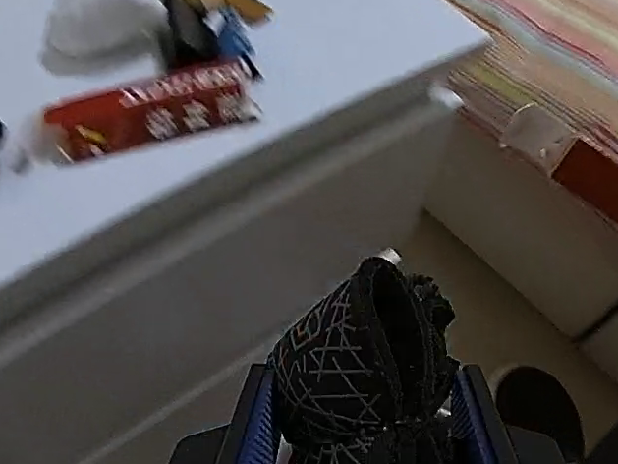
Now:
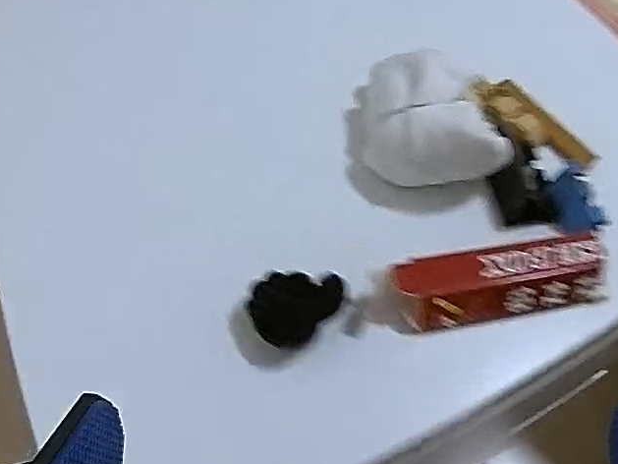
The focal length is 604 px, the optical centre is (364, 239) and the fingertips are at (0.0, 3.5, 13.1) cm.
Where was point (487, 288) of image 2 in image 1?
[125, 114]
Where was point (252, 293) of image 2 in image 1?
out of view
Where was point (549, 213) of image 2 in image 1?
[208, 57]
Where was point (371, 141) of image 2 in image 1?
[55, 26]
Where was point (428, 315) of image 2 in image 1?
[76, 145]
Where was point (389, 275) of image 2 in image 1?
[43, 117]
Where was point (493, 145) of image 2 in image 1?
[138, 2]
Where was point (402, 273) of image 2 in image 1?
[52, 112]
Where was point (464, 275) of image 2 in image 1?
[104, 106]
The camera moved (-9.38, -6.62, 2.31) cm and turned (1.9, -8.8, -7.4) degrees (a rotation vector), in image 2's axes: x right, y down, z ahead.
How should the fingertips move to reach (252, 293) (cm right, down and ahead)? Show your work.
Same point in image 1: out of view, so can't triangulate
Estimated depth ≈ 19.3 cm
Right of the camera = (x - centre x) × depth / focal length = (252 - 364) × 19.3 / 604 = -3.6 cm
Down from the camera = (y - centre y) × depth / focal length = (293 - 239) × 19.3 / 604 = 1.7 cm
From the fingertips = (right, down, depth) - fingertips = (-3.6, 1.7, 19.3) - (0.0, 3.5, 13.1) = (-3.6, -1.8, 6.2) cm
If I closed now, would that point be between the fingertips? no
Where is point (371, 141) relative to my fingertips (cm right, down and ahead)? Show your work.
Same point in image 1: (55, 26)
Lens distortion: too large to triangulate
Estimated depth ≈ 23.0 cm
Right of the camera = (x - centre x) × depth / focal length = (371 - 364) × 23.0 / 604 = 0.3 cm
Down from the camera = (y - centre y) × depth / focal length = (141 - 239) × 23.0 / 604 = -3.7 cm
From the fingertips = (right, down, depth) - fingertips = (0.3, -3.7, 23.0) - (0.0, 3.5, 13.1) = (0.3, -7.2, 9.9) cm
If I closed now, would that point be between the fingertips? no
